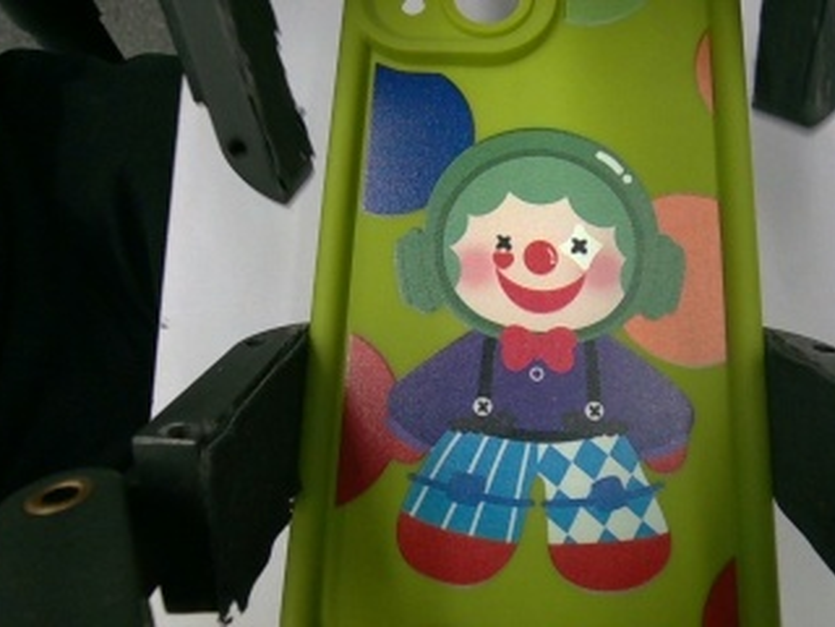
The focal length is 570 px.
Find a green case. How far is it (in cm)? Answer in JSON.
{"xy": [536, 455], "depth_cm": 8.1}
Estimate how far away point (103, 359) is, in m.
0.257
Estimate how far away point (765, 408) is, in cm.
8.0
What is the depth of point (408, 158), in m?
0.089
